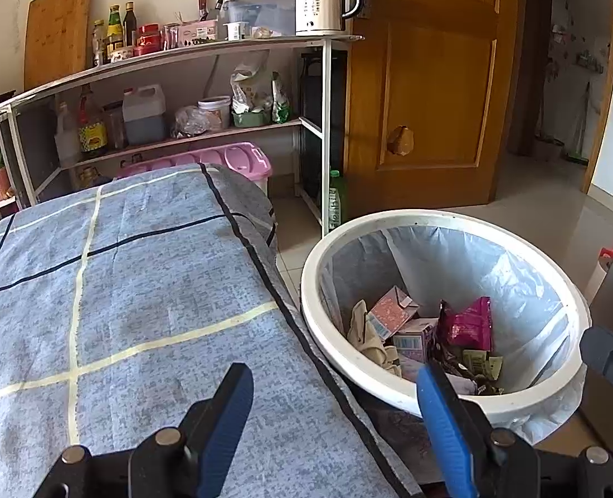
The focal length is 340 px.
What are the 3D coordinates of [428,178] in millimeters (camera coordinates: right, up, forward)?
(503, 304, 1356)

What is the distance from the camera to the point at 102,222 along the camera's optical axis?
35.4 centimetres

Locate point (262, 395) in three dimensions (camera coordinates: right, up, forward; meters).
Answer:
(-0.025, -0.079, 0.174)

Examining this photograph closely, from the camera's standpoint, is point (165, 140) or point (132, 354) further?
point (165, 140)

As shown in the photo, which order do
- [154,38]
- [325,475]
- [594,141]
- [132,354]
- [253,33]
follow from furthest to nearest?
[594,141] → [154,38] → [253,33] → [132,354] → [325,475]

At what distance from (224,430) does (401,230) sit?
0.980ft

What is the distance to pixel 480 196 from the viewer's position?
4.834 feet

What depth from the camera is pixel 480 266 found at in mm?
330

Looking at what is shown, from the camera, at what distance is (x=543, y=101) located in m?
2.215

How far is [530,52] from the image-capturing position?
192.0cm

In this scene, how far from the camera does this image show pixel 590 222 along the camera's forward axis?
4.799 ft

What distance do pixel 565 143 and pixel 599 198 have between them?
1.135 m

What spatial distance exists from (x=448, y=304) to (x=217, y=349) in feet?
0.840

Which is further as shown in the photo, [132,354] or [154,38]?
[154,38]

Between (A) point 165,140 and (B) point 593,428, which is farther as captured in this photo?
(A) point 165,140

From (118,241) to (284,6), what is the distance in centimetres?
106.3

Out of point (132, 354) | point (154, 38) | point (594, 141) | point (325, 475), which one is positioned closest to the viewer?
point (325, 475)

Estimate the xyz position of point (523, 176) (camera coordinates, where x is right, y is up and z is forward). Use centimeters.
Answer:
(144.1, 52.3, 194.4)

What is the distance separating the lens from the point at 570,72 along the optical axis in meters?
2.146

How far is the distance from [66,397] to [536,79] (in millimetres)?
3108

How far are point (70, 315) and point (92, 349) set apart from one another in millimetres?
52

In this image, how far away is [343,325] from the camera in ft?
1.080

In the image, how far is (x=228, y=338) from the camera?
8.32 inches
